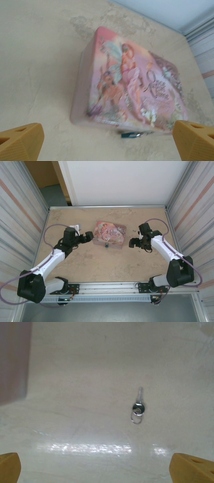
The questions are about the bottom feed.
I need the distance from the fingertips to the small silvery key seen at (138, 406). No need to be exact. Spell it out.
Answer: ten centimetres
